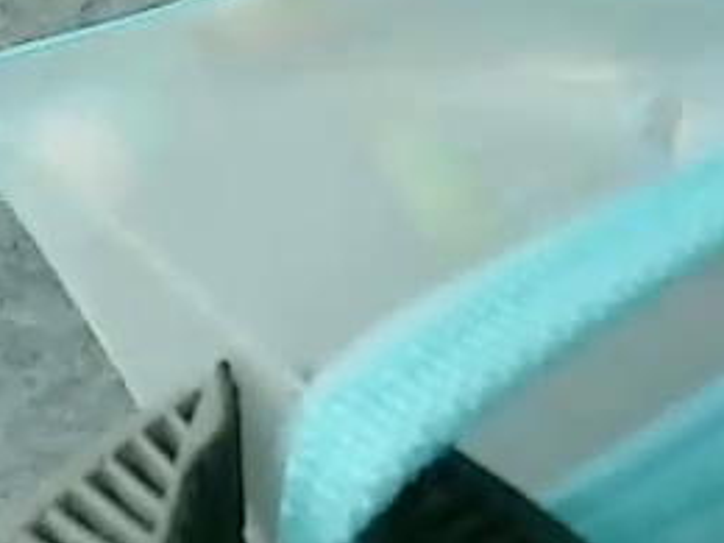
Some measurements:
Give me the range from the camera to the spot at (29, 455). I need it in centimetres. Roughly 23.4 centimetres.
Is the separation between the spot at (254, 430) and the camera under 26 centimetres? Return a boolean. true
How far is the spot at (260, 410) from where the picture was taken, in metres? About 0.131 metres from the camera.
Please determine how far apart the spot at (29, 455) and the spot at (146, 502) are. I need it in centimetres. ~13.4 centimetres
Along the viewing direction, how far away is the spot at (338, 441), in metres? 0.106 metres, roughly.
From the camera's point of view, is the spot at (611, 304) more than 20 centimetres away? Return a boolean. false
